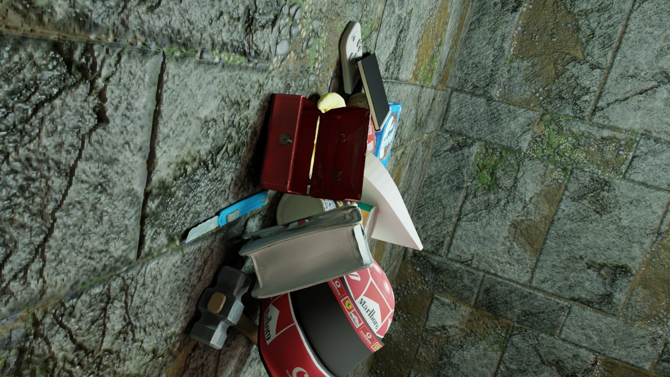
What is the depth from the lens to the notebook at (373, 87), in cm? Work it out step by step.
Edge pixels: (363, 57), (382, 128)
True size parallel to the image plane ≈ 16.2 cm
Size in the image = √((382 − 363)² + (128 − 57)²) = 73 px
Focal length ≈ 480 px
Depth = focal length × true size / size in the image = 480 × 16.2 / 73 = 106.5 cm
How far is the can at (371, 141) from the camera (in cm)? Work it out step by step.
Edge pixels: (355, 93), (372, 153)
True size parallel to the image plane ≈ 14.8 cm
Size in the image = √((372 − 355)² + (153 − 93)²) = 62 px
Depth = focal length × true size / size in the image = 480 × 14.8 / 62 = 114.6 cm
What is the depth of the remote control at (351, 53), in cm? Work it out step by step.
Edge pixels: (349, 22), (353, 91)
True size parallel to the image plane ≈ 14.5 cm
Size in the image = √((353 − 349)² + (91 − 22)²) = 69 px
Depth = focal length × true size / size in the image = 480 × 14.5 / 69 = 100.9 cm
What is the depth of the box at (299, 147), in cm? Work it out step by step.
Edge pixels: (266, 140), (366, 154)
True size parallel to the image plane ≈ 16.5 cm
Size in the image = √((366 − 266)² + (154 − 140)²) = 101 px
Depth = focal length × true size / size in the image = 480 × 16.5 / 101 = 78.4 cm
